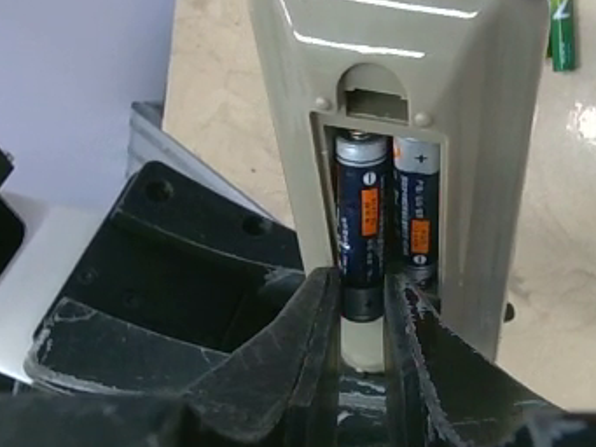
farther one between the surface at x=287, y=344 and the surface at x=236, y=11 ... The surface at x=236, y=11
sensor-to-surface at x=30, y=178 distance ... 0.674 meters
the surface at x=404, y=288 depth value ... 0.125 meters
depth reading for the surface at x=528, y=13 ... 0.096 meters
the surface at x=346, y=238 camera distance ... 0.138 meters
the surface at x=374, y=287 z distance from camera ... 0.145 meters
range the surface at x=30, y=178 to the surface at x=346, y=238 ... 0.598 meters
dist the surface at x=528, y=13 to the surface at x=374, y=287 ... 0.068 meters
